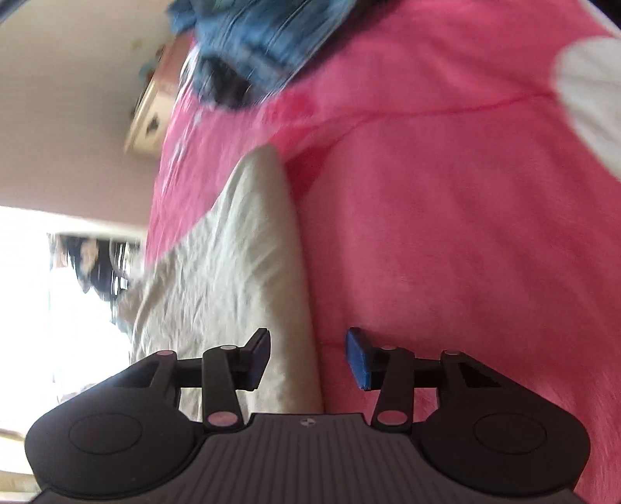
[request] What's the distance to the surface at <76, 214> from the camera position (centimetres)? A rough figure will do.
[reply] ~105 centimetres
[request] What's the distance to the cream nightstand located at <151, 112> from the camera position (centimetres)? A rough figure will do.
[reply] ~88 centimetres
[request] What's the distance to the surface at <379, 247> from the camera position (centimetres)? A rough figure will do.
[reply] ~14 centimetres
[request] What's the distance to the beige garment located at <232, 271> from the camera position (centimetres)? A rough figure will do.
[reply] ~22 centimetres
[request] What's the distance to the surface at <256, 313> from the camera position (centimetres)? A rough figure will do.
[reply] ~19 centimetres
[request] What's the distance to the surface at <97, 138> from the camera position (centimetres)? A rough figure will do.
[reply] ~109 centimetres
